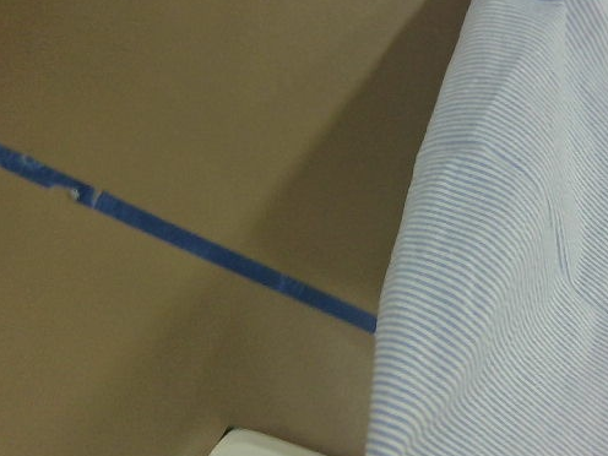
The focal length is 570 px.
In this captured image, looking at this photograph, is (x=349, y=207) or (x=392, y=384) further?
(x=349, y=207)

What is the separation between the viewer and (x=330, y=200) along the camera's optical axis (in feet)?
0.934

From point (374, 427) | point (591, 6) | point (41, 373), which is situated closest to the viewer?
point (374, 427)

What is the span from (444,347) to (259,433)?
0.165 meters

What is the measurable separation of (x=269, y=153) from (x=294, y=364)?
10.9 centimetres

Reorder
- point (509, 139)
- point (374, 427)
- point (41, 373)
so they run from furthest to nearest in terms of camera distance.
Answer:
point (41, 373) > point (509, 139) > point (374, 427)

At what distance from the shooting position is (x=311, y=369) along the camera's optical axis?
0.297m

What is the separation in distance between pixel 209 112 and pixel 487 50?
0.427ft

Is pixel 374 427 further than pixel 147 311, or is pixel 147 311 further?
pixel 147 311

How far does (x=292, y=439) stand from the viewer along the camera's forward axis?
0.991 feet

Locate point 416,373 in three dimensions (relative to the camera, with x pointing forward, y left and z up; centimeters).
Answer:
(16.0, -3.1, -4.1)

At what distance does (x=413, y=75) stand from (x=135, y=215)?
151mm

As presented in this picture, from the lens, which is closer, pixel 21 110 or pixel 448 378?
pixel 448 378

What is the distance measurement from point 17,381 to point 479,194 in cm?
23.3

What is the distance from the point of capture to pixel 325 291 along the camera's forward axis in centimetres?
29.3

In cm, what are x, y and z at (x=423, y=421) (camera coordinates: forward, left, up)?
(16.0, -3.4, -5.4)

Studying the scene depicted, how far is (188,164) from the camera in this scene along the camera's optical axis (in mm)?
274

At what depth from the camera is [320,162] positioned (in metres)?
0.281

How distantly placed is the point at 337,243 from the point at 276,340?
0.191ft

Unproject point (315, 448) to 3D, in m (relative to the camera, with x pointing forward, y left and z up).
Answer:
(0.305, -0.006, -0.116)

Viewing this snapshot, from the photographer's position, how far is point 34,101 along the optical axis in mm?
261

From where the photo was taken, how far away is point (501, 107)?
9.09 inches

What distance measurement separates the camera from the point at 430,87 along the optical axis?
0.914 ft
